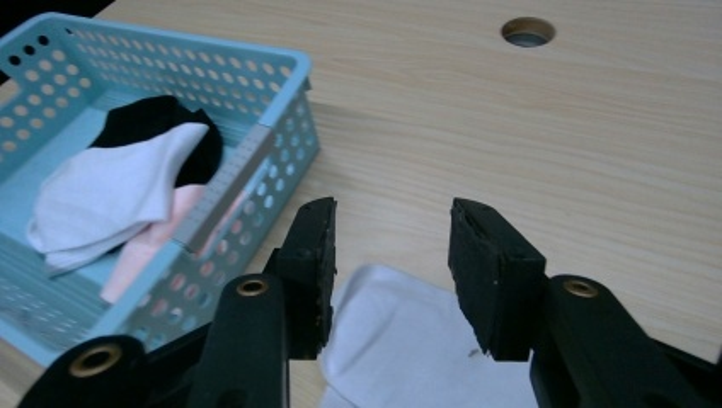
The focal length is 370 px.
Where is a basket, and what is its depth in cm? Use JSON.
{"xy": [84, 65], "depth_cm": 36.6}
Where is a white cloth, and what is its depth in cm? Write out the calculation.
Pixel: (106, 194)
Opposite edges: (29, 237), (195, 146)
Size in pixels = √((195 − 29)² + (237 − 146)²) = 189 px
Actual size ≈ 14.7 cm
Distance from the camera = focal length × actual size / size in pixels = 370 × 14.7 / 189 = 28.8 cm
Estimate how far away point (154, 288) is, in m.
0.165
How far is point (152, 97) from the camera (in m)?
0.336
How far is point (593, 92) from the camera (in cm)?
29.9
